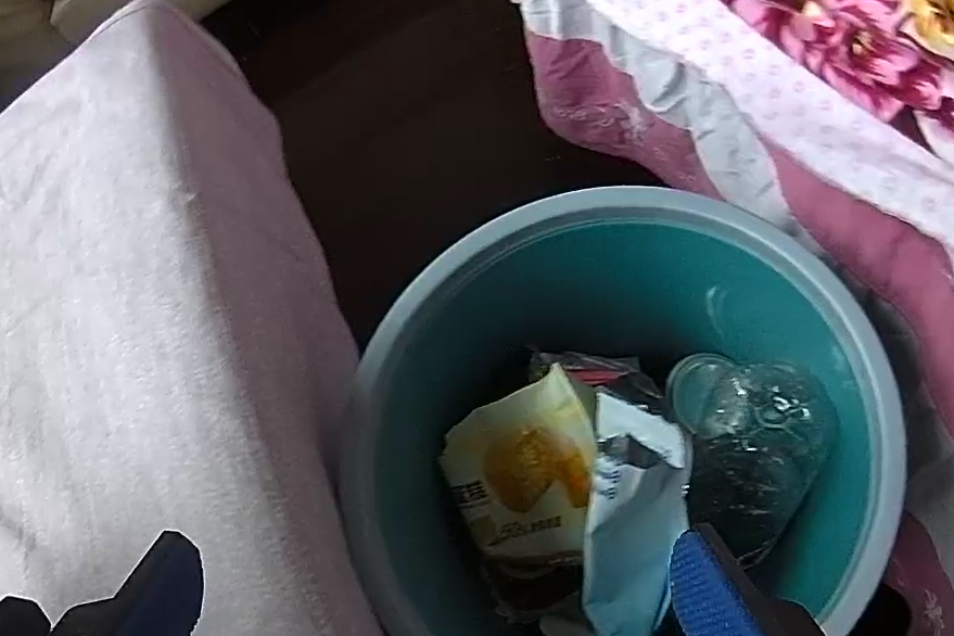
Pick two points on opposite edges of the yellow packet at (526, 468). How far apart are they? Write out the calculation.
Real size ≈ 9.0 cm
Edges: (495, 402), (571, 563)
Size in the image = √((571 − 495)² + (563 − 402)²) = 178 px
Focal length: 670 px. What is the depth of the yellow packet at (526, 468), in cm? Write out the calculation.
Distance = focal length × real size ÷ size in the image = 670 × 9.0 ÷ 178 = 33.9 cm
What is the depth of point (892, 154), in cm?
20.0
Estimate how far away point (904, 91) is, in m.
0.18
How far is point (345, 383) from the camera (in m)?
0.35
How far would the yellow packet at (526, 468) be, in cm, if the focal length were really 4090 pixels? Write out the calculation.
Distance = focal length × real size ÷ size in the image = 4090 × 9.0 ÷ 178 = 206.8 cm
